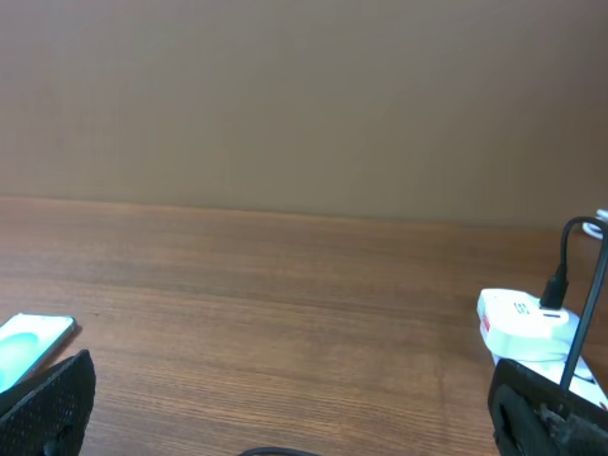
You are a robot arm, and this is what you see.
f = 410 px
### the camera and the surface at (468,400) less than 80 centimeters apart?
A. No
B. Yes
B. Yes

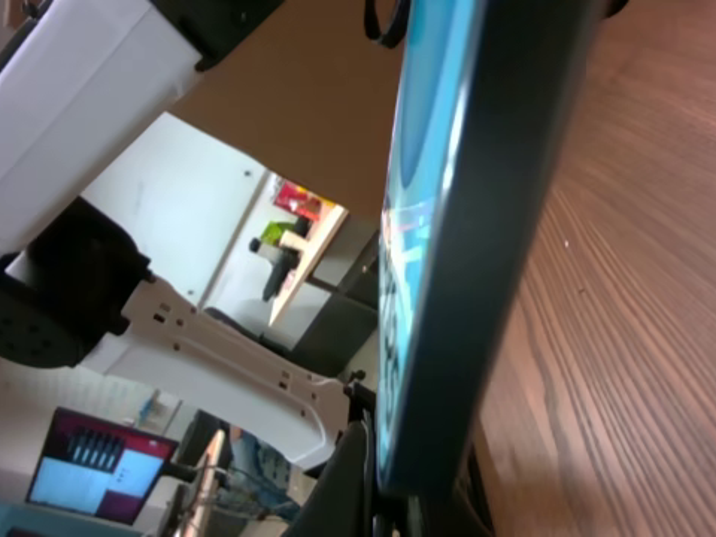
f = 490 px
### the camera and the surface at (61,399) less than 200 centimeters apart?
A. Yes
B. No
B. No

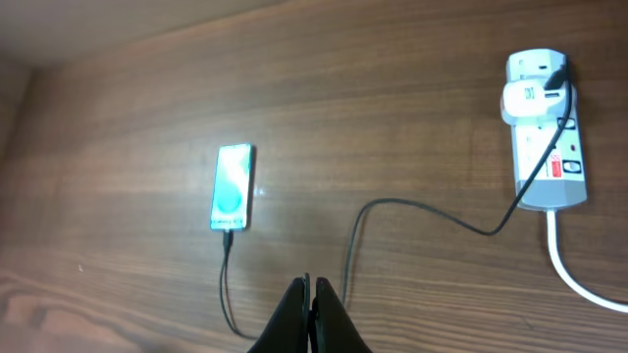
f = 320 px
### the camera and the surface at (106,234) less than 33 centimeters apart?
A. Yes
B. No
B. No

